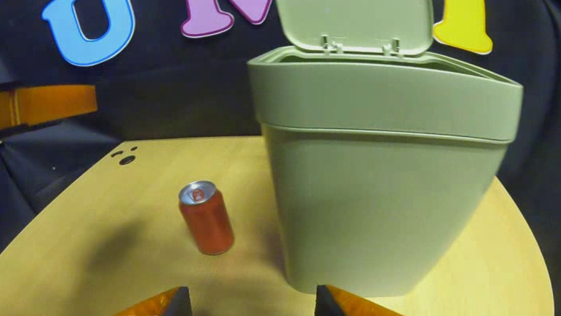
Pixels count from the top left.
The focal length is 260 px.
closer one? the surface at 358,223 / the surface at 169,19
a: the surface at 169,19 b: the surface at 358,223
b
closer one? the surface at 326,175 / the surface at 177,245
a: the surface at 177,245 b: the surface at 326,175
b
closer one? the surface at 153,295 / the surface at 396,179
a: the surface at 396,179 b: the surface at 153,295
a
